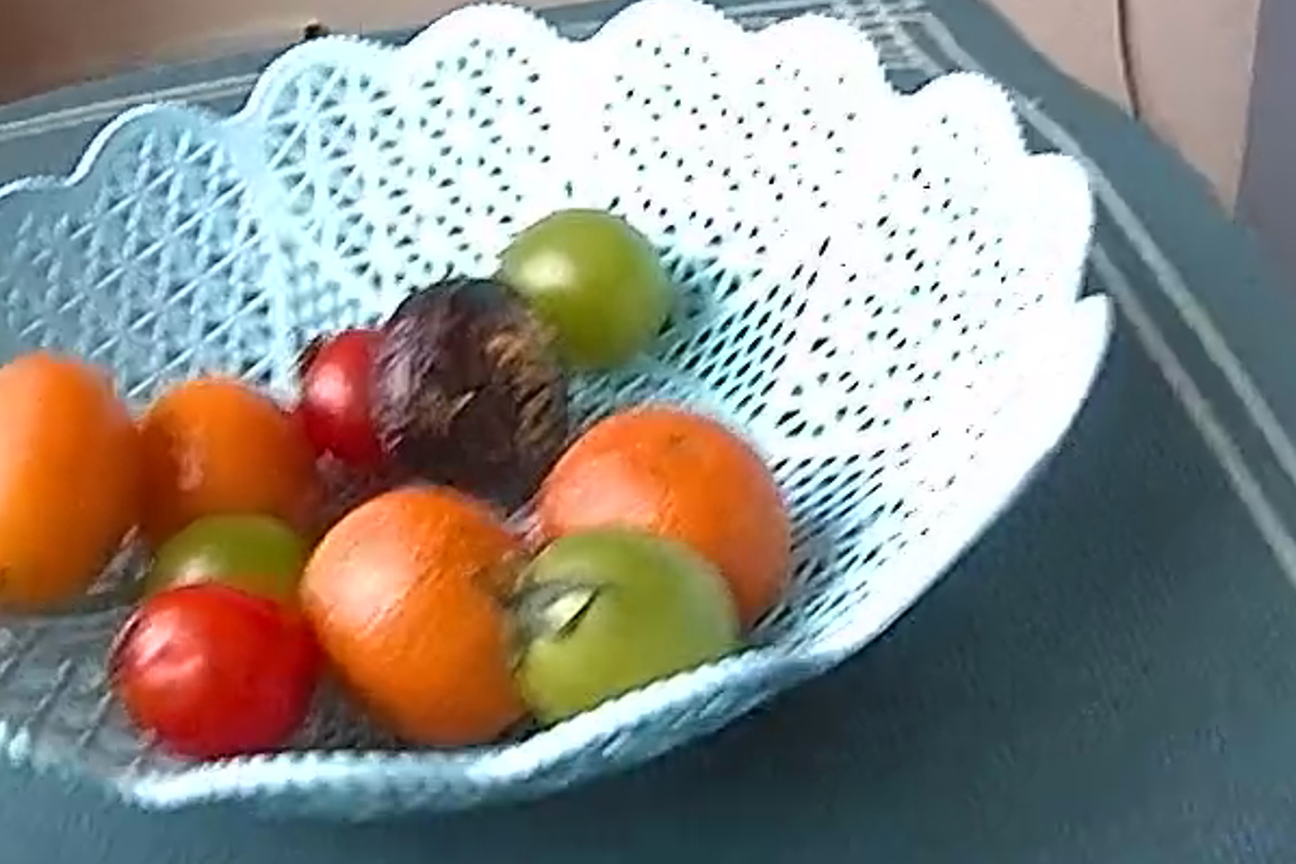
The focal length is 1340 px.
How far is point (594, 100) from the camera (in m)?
0.285
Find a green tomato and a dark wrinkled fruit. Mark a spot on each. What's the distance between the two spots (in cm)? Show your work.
Green tomato: at (623, 620), depth ≈ 16.1 cm
Dark wrinkled fruit: at (469, 384), depth ≈ 21.8 cm
Offset in the image plane ≈ 4.5 cm
Depth offset = 21.8 − 16.1 = 5.7 cm
Straight-line distance = √(offset in the image plane² + depth offset²) = √(4.5² + 5.7²) = 7.3 cm
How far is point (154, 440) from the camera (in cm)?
21.5
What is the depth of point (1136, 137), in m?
0.353
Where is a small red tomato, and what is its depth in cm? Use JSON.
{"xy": [341, 393], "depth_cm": 23.2}
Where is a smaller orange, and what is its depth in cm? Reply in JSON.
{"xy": [222, 447], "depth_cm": 21.5}
